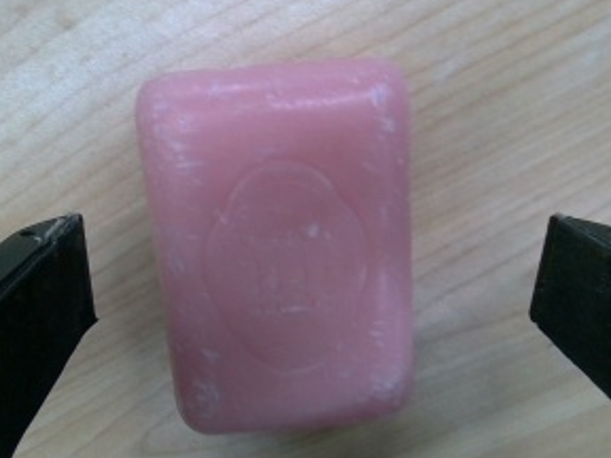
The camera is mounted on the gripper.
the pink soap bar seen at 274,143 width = 5.0 centimetres.
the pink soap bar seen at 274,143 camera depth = 8.4 centimetres.
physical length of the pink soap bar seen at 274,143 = 7.4 centimetres.
